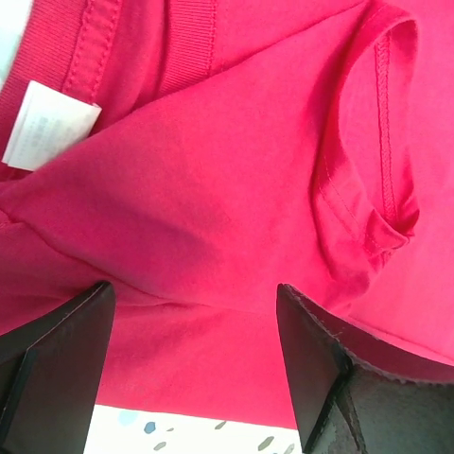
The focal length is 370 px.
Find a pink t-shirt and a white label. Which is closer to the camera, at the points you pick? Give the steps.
Pink t-shirt: pixel (316, 146), depth ≈ 18.5 cm
White label: pixel (53, 122), depth ≈ 11.0 cm
Compare the depths: 11.0 < 18.5
Closer: white label
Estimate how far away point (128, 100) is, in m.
0.126
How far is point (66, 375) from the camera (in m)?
0.100
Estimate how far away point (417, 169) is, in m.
0.240
